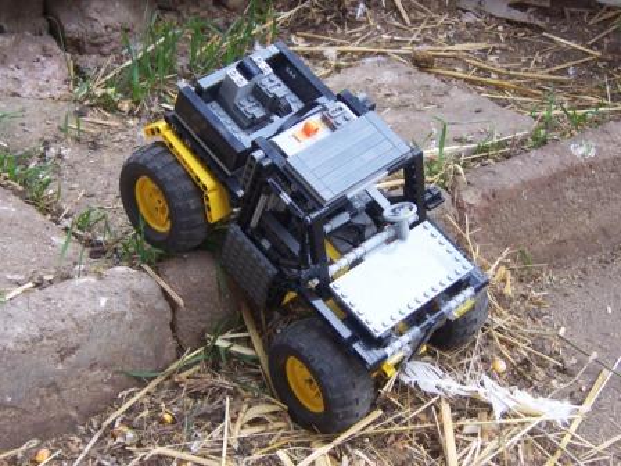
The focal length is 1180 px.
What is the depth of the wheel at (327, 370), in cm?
82.8
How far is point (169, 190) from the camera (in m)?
0.854
